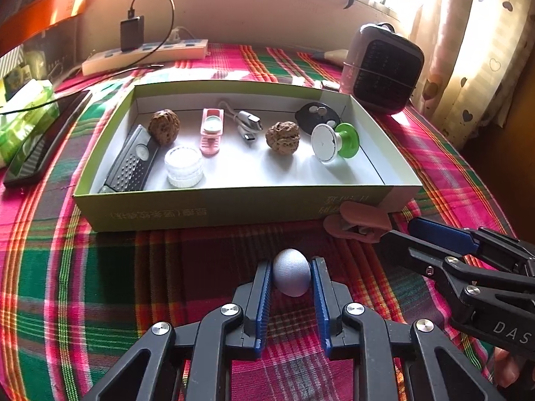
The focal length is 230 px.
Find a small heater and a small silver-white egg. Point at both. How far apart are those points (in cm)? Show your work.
Small heater: at (384, 69), depth ≈ 26.0 cm
Small silver-white egg: at (292, 277), depth ≈ 10.8 cm
Difference in the image plane ≈ 26.1 cm
Depth difference = 26.0 − 10.8 = 15.2 cm
Total distance = √(difference in the image plane² + depth difference²) = √(26.1² + 15.2²) = 30.2 cm
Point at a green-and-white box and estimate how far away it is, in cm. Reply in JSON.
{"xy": [231, 209], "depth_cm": 12.5}
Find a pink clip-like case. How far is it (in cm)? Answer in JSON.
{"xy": [360, 222], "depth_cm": 13.7}
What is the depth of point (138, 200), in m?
0.099
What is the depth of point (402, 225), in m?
0.181
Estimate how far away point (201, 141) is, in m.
0.167
